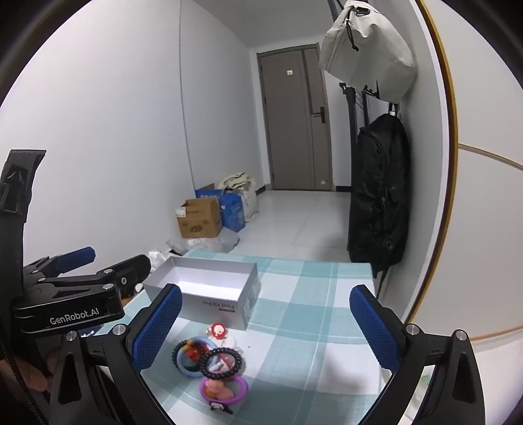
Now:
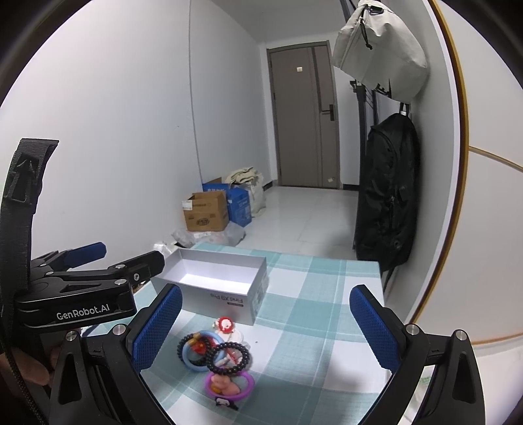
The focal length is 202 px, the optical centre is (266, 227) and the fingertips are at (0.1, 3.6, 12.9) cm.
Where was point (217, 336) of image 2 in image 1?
[211, 342]
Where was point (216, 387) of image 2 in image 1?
[210, 392]
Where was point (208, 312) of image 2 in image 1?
[201, 318]
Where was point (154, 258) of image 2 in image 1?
[141, 262]
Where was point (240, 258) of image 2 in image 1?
[231, 264]
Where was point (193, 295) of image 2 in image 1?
[186, 302]
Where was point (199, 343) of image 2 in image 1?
[193, 349]
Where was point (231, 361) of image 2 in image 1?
[224, 366]
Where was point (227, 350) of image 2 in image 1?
[220, 355]
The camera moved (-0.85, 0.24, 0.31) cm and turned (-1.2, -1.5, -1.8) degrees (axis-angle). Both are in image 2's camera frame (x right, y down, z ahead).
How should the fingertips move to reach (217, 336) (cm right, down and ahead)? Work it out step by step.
Same point in image 1: (211, 342)
Lens distortion: too large to triangulate
Estimated depth ~ 23.0 cm
Right of the camera ~ -6.3 cm
Down from the camera ~ 14.2 cm
Offset = (right, down, depth) - fingertips = (-6.3, 14.2, 23.0) - (0.1, 3.6, 12.9) = (-6.4, 10.6, 10.1) cm
Is that point where the fingertips would close? no
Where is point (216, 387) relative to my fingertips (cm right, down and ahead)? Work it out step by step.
Same point in image 1: (210, 392)
Lens distortion: too large to triangulate
Estimated depth ~ 16.6 cm
Right of the camera ~ -5.5 cm
Down from the camera ~ 17.8 cm
Offset = (right, down, depth) - fingertips = (-5.5, 17.8, 16.6) - (0.1, 3.6, 12.9) = (-5.6, 14.2, 3.7) cm
Is that point where the fingertips would close? no
